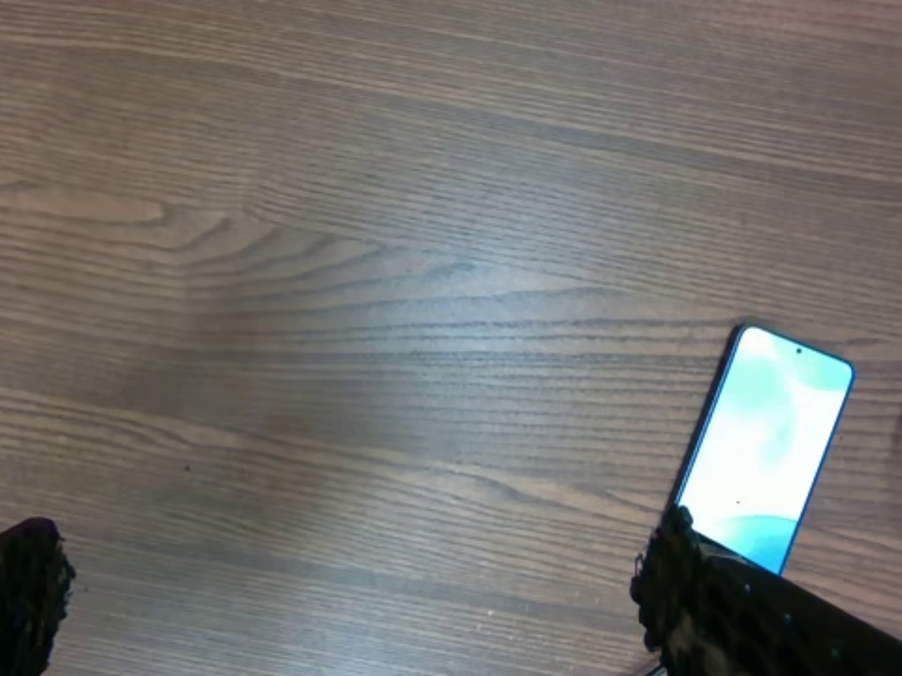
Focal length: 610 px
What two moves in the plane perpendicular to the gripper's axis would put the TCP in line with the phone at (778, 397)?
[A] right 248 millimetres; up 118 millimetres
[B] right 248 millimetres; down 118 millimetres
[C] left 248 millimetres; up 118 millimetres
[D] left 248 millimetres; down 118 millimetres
[B] right 248 millimetres; down 118 millimetres
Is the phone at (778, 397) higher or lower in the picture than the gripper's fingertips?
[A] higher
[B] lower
[A] higher
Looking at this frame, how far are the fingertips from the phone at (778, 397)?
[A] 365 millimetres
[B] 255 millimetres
[A] 365 millimetres
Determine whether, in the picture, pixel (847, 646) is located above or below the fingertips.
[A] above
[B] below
[B] below
